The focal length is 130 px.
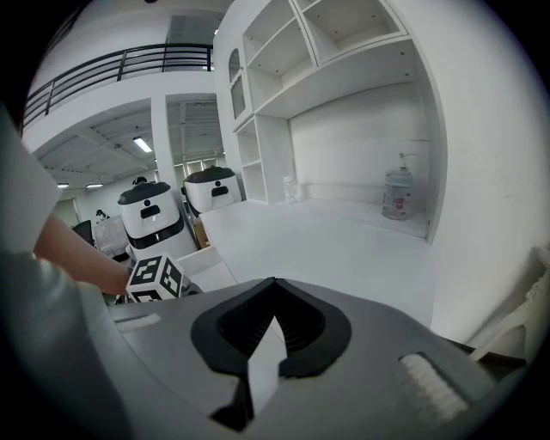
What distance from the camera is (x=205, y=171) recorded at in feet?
3.668

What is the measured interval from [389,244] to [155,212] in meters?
1.420

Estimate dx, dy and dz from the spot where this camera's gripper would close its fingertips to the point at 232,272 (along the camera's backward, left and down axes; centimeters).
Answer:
(-15.1, 8.6, 6.9)

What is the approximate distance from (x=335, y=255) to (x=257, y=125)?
687mm

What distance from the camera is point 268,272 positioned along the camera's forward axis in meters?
0.246

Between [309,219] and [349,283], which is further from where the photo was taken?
[309,219]

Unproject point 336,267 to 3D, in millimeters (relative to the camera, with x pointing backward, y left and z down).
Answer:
(-227, -117, 100)

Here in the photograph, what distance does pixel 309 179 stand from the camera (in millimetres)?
741

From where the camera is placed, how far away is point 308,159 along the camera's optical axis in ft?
2.305

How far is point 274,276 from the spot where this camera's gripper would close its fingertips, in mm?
144

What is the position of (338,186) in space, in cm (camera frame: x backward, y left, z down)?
(-60.3, -31.1, -15.0)

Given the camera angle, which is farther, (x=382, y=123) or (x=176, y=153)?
(x=176, y=153)

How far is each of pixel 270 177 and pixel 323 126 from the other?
1.274ft

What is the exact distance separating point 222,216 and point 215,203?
0.574m

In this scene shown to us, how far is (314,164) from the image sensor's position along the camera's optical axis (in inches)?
26.91

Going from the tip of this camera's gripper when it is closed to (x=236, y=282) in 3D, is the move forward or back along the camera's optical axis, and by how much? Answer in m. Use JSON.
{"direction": "forward", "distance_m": 0.126}

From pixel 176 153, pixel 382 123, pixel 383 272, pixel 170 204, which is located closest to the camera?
pixel 383 272

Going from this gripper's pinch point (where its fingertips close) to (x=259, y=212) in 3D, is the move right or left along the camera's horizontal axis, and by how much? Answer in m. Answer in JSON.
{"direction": "left", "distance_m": 0.071}

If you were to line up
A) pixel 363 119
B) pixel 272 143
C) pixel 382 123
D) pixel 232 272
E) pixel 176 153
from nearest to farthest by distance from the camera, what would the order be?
pixel 232 272 → pixel 382 123 → pixel 363 119 → pixel 272 143 → pixel 176 153

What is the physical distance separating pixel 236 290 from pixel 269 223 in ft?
1.331

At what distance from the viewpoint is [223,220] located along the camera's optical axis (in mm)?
607

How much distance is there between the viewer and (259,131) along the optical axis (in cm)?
60.6

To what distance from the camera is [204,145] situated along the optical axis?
403.8 cm

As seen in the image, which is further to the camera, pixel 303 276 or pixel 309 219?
pixel 309 219

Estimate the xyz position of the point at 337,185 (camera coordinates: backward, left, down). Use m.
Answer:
(-0.606, -0.308, -0.155)

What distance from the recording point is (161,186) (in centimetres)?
90.4

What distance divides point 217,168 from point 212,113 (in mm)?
2236
